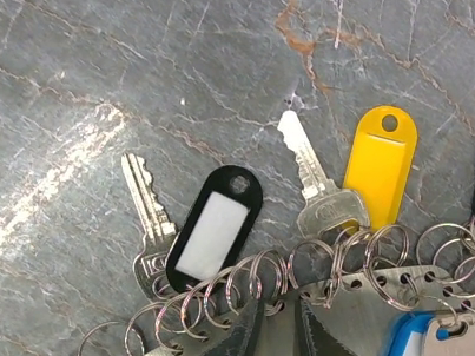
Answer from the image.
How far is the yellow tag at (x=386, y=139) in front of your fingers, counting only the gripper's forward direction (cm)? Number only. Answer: 5.4
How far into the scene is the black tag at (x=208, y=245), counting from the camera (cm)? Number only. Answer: 15.8
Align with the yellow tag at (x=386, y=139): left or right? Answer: right
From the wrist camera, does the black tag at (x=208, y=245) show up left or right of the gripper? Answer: left
